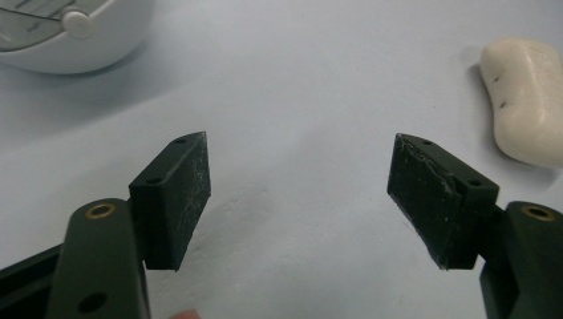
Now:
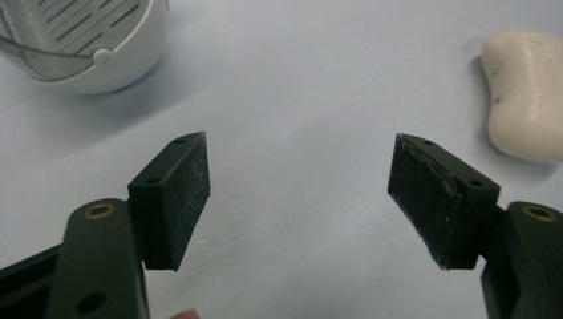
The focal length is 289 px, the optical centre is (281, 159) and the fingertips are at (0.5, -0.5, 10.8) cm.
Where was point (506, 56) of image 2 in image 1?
[508, 62]
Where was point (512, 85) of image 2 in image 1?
[517, 90]
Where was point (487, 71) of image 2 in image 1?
[487, 78]
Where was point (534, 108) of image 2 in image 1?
[544, 111]
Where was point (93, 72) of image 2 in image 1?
[63, 41]
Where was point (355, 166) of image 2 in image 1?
[362, 168]
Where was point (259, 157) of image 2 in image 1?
[262, 156]
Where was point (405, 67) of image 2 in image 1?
[408, 70]
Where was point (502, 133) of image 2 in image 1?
[512, 136]
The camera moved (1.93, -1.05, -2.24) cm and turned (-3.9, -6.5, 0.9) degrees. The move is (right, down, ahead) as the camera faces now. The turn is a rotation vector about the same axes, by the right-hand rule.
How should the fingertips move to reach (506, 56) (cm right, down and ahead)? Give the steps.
Same point in image 1: (508, 62)
Lens distortion: small
With the camera's turn undone = (508, 62) rotated by (3.9, 6.5, -0.9) degrees = (572, 23)
Disparity in x = 572 − 506 = 66 px
Pixels from centre = 572 − 281 = 291 px
Depth = (focal length × move right − pixels from centre × move ahead) ÷ disparity = (289 × 1.93 − 291 × (-2.24)) ÷ 66 = (557.77 − (-651.84)) ÷ 66 = 1209.61 ÷ 66 = 18.3 cm
Right of the camera ≈ 14.4 cm
Down from the camera ≈ -6.6 cm
From the fingertips = (right, down, depth) − fingertips = (14.4, -6.6, 18.3) − (0.5, -0.5, 10.8) = (13.9, -6.1, 7.5) cm
Would closing now pinch that exact spot? no
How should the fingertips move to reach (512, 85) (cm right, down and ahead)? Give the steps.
Same point in image 1: (517, 90)
Lens distortion: small
With the camera's turn undone = (517, 90) rotated by (3.9, 6.5, -0.9) degrees = (582, 55)
Disparity in x = 582 − 512 = 70 px
Pixels from centre = 582 − 281 = 301 px
Depth = (focal length × move right − pixels from centre × move ahead) ÷ disparity = (289 × 1.93 − 301 × (-2.24)) ÷ 70 = (557.77 − (-674.24)) ÷ 70 = 1232.01 ÷ 70 = 17.6 cm
Right of the camera ≈ 14.2 cm
Down from the camera ≈ -4.6 cm
From the fingertips = (right, down, depth) − fingertips = (14.2, -4.6, 17.6) − (0.5, -0.5, 10.8) = (13.7, -4.1, 6.8) cm
Would closing now pinch that exact spot? no
